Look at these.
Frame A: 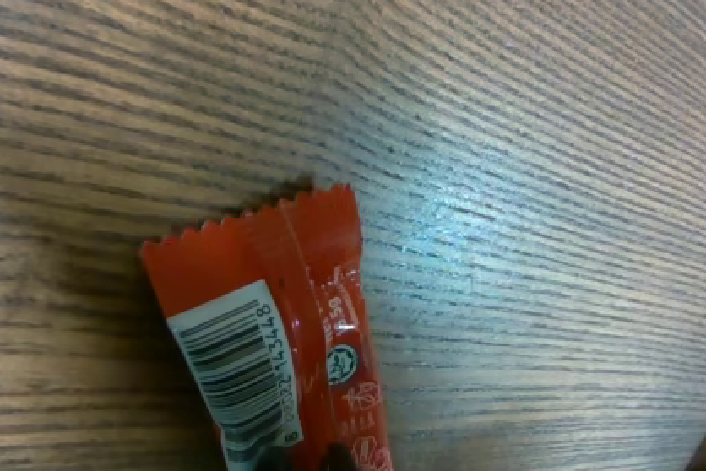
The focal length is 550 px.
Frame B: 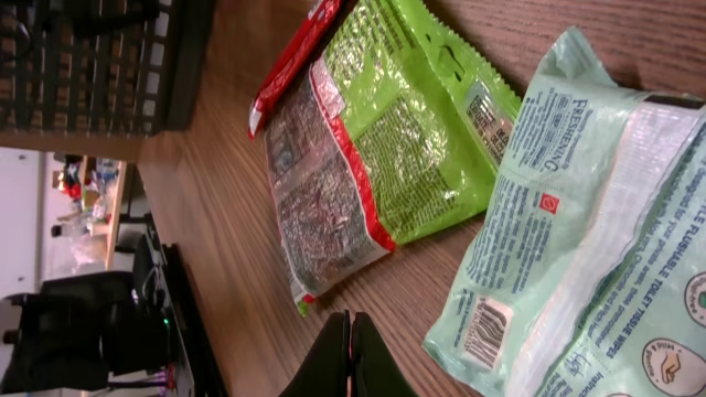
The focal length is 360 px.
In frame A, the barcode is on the left.
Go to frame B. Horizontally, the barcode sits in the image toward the right.
